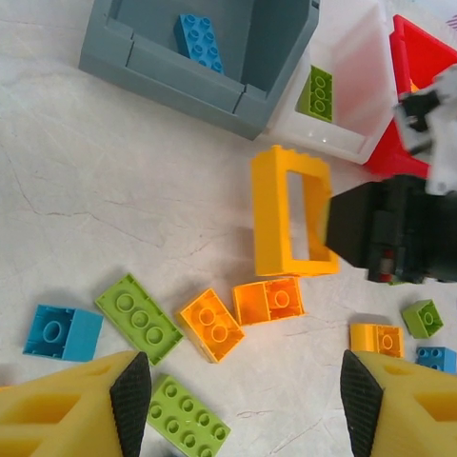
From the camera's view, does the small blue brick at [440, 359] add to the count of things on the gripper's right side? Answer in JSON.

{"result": "yes"}

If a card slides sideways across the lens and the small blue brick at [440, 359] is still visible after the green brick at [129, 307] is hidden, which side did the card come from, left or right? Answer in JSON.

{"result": "left"}

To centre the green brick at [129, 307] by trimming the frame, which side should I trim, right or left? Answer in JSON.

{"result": "right"}

